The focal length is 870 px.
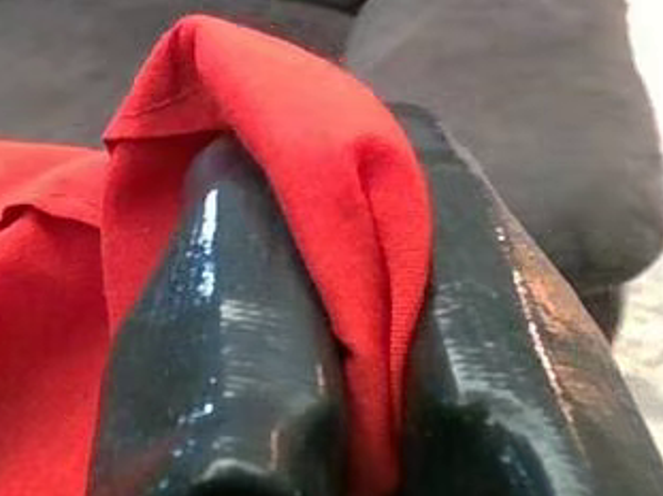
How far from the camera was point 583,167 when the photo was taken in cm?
65.2

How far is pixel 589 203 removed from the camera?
63.8 cm

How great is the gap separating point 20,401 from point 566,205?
573mm

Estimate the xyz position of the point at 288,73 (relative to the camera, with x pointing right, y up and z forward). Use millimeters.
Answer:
(-4, 15, 71)

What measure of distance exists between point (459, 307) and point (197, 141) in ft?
0.121

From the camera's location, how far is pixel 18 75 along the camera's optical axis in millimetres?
853

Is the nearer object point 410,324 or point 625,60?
point 410,324

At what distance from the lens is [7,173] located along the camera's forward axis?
109mm

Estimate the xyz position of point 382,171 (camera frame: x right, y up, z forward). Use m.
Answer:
(0.004, 0.006, 0.065)

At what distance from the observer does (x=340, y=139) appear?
0.064m

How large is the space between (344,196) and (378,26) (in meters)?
0.864

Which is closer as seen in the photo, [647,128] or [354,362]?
[354,362]

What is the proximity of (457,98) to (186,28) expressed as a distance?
26.34 inches

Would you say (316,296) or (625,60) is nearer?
(316,296)

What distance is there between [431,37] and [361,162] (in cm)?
80.8

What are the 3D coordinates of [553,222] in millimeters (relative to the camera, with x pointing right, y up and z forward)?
(153, 20, 631)

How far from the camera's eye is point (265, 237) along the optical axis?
61mm

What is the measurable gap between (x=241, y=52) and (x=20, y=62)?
0.876m

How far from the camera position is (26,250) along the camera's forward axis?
0.103 m

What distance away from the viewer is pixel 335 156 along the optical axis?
6.3 cm

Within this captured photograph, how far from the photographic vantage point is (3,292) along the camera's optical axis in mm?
101
